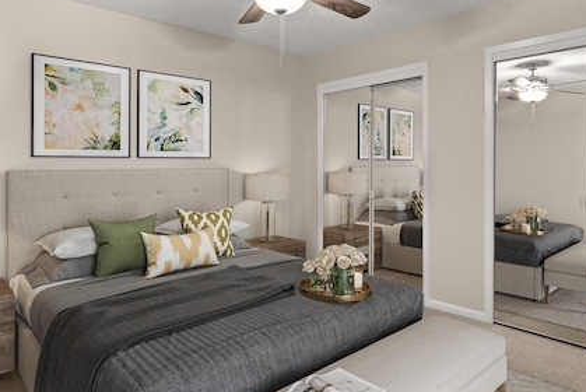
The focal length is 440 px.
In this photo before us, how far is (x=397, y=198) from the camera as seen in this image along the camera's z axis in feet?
14.3

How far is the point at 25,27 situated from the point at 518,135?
3.86 meters

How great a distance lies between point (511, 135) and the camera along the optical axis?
352cm

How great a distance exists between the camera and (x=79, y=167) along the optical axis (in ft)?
11.3

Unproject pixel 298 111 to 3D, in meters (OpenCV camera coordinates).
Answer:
(0.06, -1.00, 5.07)

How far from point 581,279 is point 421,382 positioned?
2.12 metres

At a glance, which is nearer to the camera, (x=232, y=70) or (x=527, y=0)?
(x=527, y=0)

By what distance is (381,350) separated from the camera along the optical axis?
84.1 inches

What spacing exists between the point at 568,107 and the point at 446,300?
6.13 feet

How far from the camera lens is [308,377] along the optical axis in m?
1.87

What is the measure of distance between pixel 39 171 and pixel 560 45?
155 inches

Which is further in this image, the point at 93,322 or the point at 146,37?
the point at 146,37

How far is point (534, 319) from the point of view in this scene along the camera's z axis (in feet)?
11.5

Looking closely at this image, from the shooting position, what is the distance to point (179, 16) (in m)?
3.65

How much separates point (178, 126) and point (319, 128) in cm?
166

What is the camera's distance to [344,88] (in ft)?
15.3

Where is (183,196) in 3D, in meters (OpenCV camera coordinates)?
(-1.00, 0.00, 4.00)

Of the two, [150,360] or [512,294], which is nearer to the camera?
[150,360]

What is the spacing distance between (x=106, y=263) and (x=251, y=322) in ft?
4.38

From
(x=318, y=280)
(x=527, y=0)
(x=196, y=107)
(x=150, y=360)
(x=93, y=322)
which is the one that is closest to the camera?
(x=150, y=360)

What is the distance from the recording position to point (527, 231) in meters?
3.51

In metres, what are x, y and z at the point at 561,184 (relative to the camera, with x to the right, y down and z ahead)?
(2.04, -0.10, 3.34)

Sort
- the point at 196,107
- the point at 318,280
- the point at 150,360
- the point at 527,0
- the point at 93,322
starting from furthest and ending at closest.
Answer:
the point at 196,107
the point at 527,0
the point at 318,280
the point at 93,322
the point at 150,360
